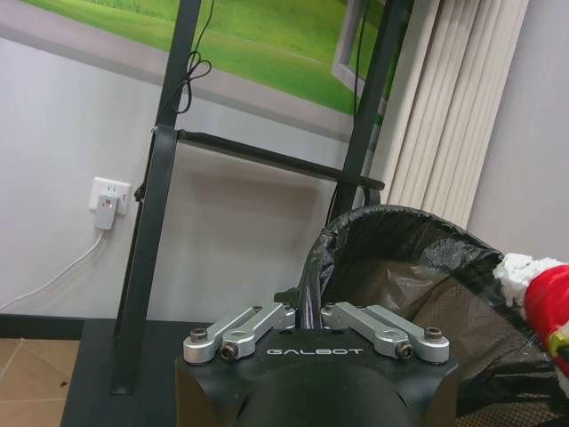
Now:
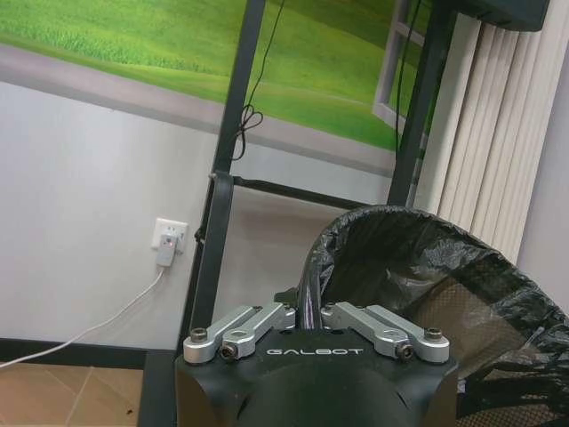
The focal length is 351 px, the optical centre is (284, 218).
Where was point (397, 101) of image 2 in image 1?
[357, 63]
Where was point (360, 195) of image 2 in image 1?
[318, 158]
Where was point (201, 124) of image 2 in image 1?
[143, 74]
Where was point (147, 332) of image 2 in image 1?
[86, 300]
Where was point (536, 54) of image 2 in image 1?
[495, 21]
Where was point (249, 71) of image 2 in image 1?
[196, 13]
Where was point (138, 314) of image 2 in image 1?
[75, 281]
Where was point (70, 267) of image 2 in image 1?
out of view
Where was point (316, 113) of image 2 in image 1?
[272, 69]
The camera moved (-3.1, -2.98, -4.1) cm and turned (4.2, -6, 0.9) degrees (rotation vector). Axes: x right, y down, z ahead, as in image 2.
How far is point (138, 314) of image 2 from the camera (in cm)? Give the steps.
In image 1: (75, 281)
Lens distortion: small
With the camera's turn undone = (75, 281) rotated by (-4.2, 6, -0.9) degrees = (120, 307)
Shift in x = 120 − 138 = -18 px
Pixels from centre = 120 − 284 = -164 px
Depth = (focal length × move right − pixels from centre × move ahead) ÷ shift = (351 × (-3.1) − (-164) × (-4.1)) ÷ (-18) = (-1088.1 − 672.4) ÷ (-18) = -1760.5 ÷ (-18) = 97.8 cm
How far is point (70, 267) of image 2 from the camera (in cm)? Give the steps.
In image 1: out of view, so can't triangulate
Estimated depth ≈ 91.8 cm
